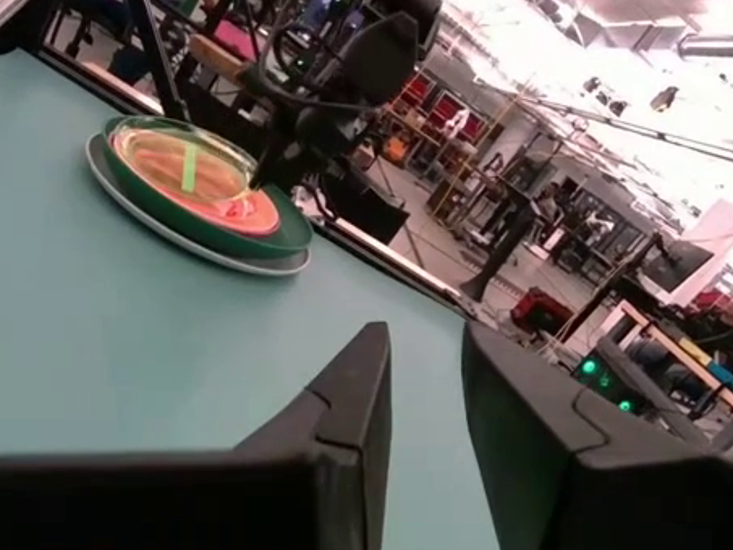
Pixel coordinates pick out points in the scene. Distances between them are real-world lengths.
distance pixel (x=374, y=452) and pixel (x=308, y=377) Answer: 0.38 meters.
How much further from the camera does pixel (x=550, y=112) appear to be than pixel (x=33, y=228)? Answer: 4.37 meters.
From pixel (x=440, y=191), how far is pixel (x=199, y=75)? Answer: 3.27 meters.
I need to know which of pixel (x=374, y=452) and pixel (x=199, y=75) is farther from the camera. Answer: Pixel (x=199, y=75).
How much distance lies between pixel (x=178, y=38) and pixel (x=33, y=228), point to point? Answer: 1.81 meters.
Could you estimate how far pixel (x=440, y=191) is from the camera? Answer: 5.00 meters.
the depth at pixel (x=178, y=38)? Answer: 1.93 meters.
